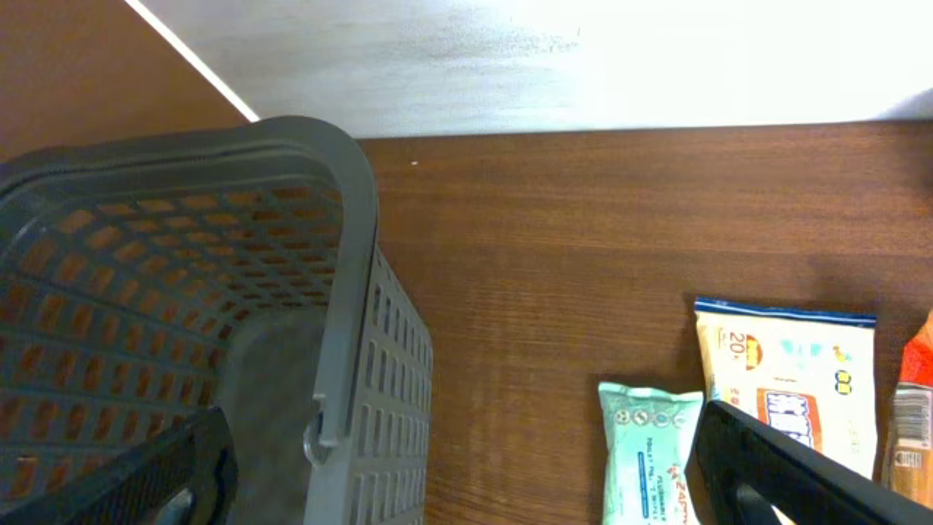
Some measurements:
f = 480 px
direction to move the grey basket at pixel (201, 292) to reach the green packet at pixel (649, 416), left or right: right
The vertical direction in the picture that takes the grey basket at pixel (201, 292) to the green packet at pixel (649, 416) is down.
